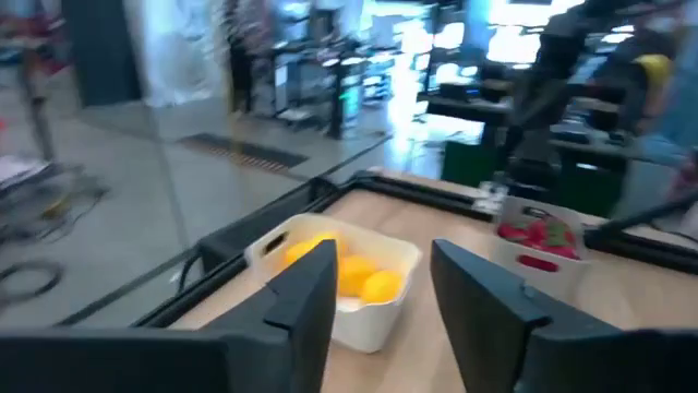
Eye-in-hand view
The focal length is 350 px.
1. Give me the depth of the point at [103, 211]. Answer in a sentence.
The point at [103, 211] sits 2294 mm from the camera.
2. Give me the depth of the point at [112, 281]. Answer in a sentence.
The point at [112, 281] sits 1699 mm from the camera.
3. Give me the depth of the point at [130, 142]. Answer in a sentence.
The point at [130, 142] sits 3523 mm from the camera.
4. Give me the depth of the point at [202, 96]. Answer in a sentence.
The point at [202, 96] sits 4863 mm from the camera.
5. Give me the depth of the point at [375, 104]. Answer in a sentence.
The point at [375, 104] sits 4867 mm from the camera.
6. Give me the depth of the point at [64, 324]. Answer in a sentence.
The point at [64, 324] sits 1439 mm from the camera.
